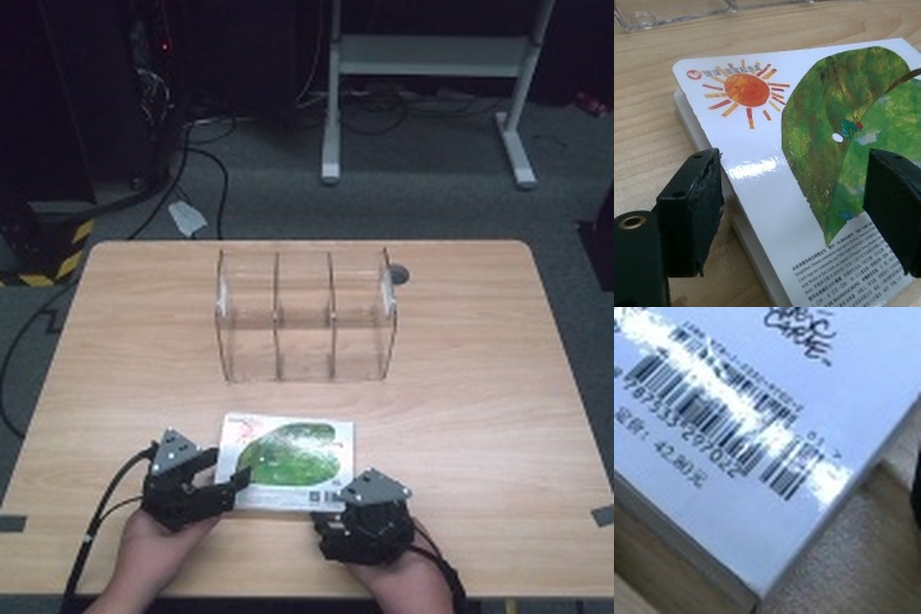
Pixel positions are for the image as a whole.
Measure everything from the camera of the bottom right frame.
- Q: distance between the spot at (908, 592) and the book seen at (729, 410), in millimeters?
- about 44 millimeters
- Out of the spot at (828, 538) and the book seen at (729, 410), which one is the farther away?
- the spot at (828, 538)
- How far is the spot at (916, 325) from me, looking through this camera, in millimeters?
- about 94 millimeters
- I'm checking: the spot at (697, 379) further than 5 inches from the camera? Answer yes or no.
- no
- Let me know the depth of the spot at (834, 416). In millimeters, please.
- about 86 millimeters
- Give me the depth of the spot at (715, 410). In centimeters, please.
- about 8.3 centimeters
